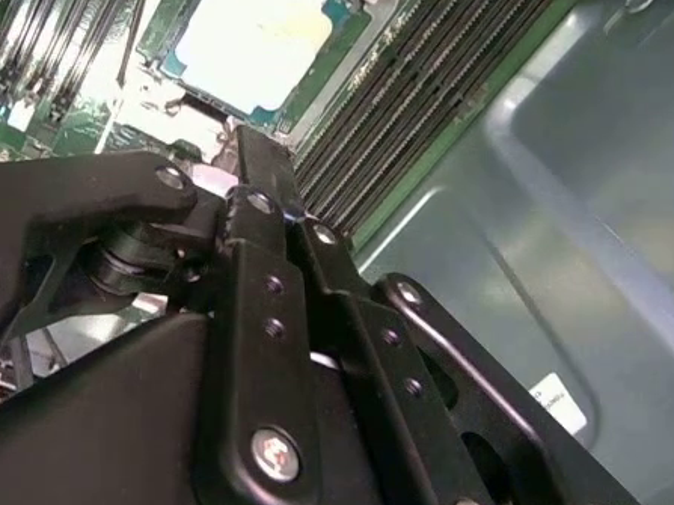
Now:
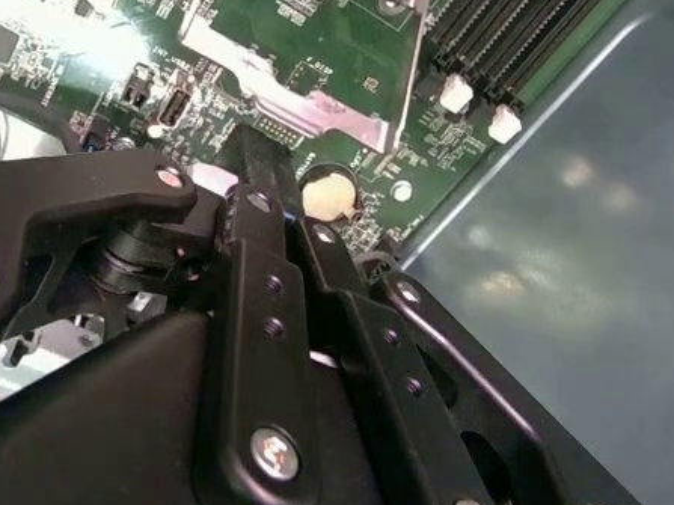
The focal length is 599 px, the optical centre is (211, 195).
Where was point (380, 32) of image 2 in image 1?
hidden
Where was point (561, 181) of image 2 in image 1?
hidden
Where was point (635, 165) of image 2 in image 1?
hidden
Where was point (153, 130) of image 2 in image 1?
hidden
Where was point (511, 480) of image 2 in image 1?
on the gripper
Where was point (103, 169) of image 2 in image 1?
on the gripper
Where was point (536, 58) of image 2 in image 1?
[364, 210]
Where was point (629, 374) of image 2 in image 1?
hidden
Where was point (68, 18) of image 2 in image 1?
out of view
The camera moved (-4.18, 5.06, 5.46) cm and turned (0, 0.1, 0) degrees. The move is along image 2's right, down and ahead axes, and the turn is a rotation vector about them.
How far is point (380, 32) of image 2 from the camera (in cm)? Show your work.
Same point in image 1: hidden, so can't triangulate
Depth ≈ 19.0 cm
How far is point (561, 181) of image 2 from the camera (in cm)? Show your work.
Same point in image 1: hidden, so can't triangulate
Depth ≈ 18.0 cm
